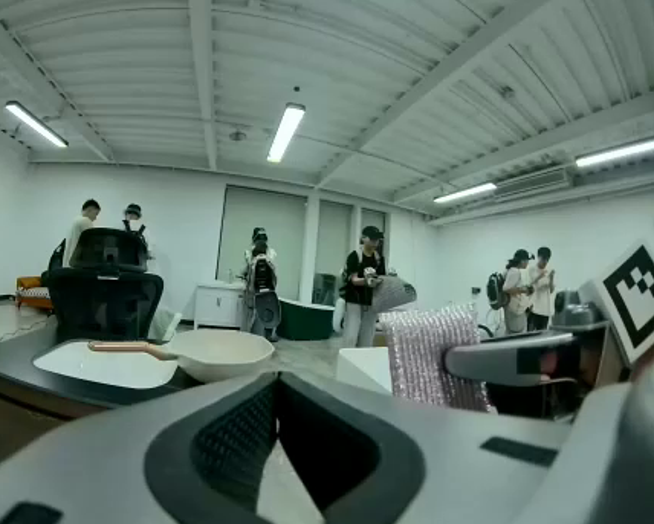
Find the depth of the surface at (291, 333). Give it in cm. 342
Say the depth of the surface at (306, 284). Give it in cm. 418
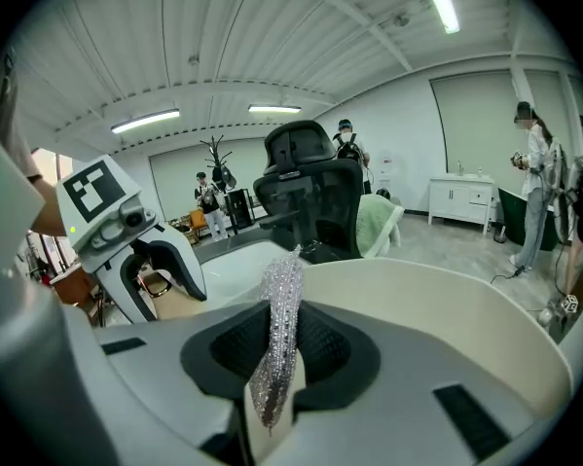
Find the depth of the surface at (244, 99). Give it in cm. 229
Say the depth of the surface at (258, 128). Give it in cm. 367
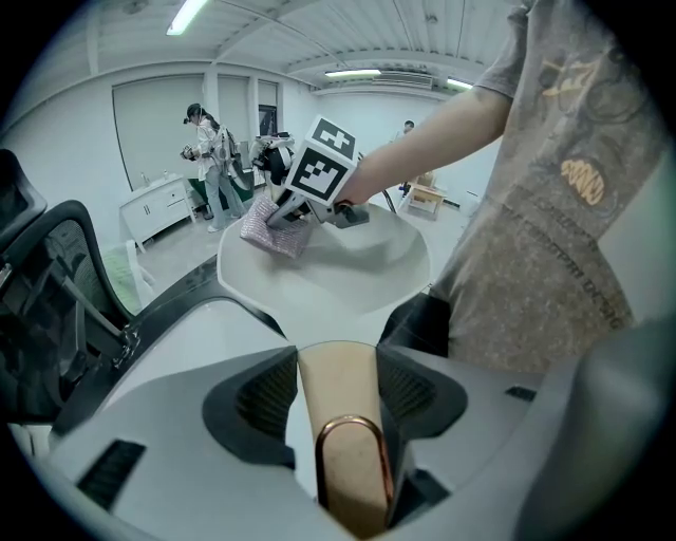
Find the depth of the surface at (446, 209). Give it in cm. 309
Say the depth of the surface at (216, 175). Give it in cm. 150
